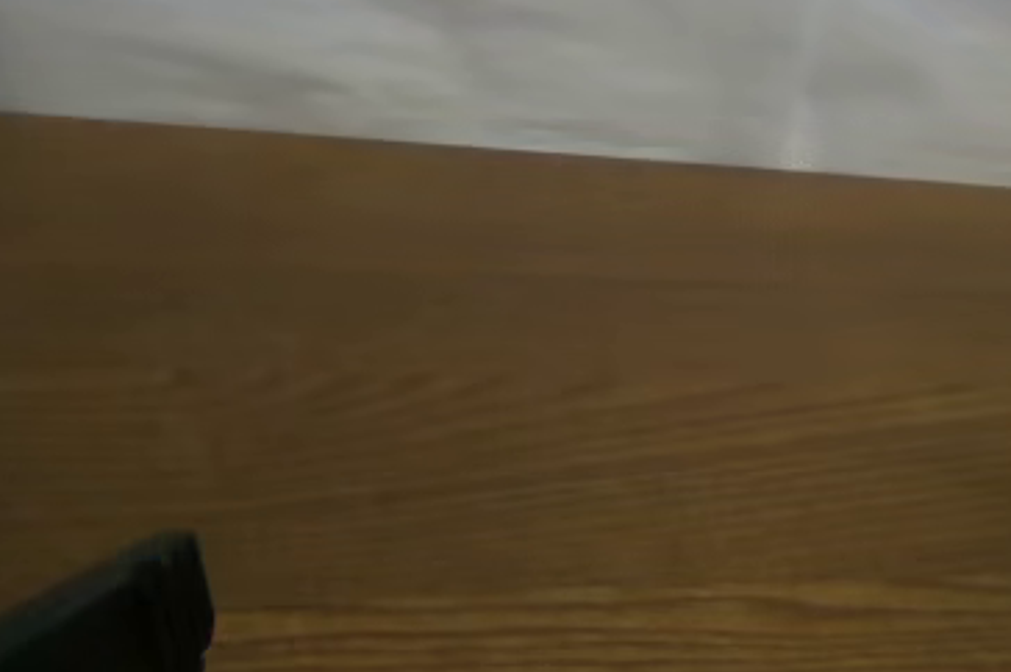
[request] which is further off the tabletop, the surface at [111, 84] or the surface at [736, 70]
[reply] The surface at [736, 70] is higher.
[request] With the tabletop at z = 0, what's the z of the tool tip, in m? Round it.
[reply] The drop is 0.18 m.
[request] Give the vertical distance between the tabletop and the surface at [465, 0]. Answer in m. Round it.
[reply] Its height is 0.10 m.
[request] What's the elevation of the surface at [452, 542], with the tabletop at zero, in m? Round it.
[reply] Its height is 0.00 m.
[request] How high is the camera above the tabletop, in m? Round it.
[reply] It's 0.25 m up.
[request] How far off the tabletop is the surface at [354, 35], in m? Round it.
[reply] Its height is 0.07 m.
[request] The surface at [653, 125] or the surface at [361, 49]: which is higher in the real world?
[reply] The surface at [361, 49] is higher.
